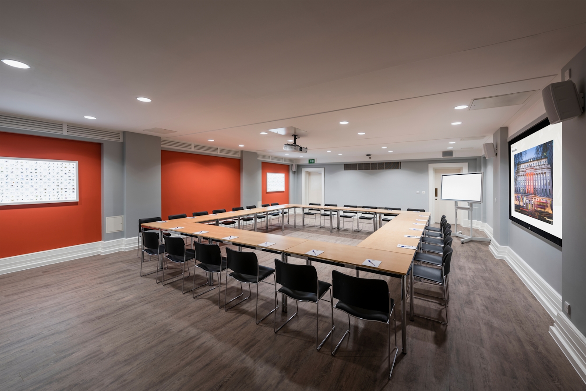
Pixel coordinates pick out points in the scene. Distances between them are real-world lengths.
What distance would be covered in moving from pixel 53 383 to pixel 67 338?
0.71 metres

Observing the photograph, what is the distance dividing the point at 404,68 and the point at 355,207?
6.52m

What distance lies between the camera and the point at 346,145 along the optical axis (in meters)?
7.43

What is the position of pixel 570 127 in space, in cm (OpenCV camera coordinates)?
(258, -64, 229)

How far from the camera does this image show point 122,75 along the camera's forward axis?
2648 millimetres

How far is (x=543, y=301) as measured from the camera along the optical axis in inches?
123

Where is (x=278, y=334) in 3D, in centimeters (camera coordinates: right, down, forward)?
(-15, 146, 259)

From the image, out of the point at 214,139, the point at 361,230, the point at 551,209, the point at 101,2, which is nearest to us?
the point at 101,2

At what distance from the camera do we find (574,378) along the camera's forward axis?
1.98 meters

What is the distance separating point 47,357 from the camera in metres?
2.25

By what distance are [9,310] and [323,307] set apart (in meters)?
3.91

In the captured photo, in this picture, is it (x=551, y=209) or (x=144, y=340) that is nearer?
(x=144, y=340)

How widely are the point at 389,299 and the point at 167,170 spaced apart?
662 cm

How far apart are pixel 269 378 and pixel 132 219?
532cm

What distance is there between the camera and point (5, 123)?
4215 millimetres

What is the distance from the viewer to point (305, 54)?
2.19m

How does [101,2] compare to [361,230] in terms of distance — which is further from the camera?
[361,230]

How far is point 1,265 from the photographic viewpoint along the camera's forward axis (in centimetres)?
430

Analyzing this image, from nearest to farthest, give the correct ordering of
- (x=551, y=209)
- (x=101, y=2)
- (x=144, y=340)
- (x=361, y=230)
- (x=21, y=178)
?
(x=101, y=2) < (x=144, y=340) < (x=551, y=209) < (x=21, y=178) < (x=361, y=230)

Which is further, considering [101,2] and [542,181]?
[542,181]

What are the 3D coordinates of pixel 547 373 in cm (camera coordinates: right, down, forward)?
(209, 146, 202)

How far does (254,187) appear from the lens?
371 inches

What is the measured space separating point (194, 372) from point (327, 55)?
2.96 m
